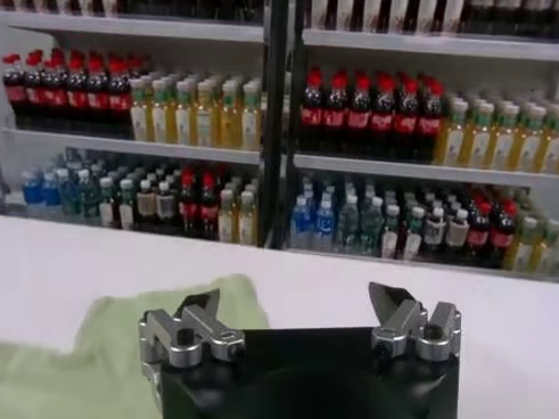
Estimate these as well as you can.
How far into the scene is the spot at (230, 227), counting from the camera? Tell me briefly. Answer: Its depth is about 1.31 m.
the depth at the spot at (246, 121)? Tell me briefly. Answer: Roughly 1.18 m from the viewpoint.
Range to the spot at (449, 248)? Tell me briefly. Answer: Somewhere near 1.23 m.
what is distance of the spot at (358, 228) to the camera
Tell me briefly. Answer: 1.27 m, roughly.
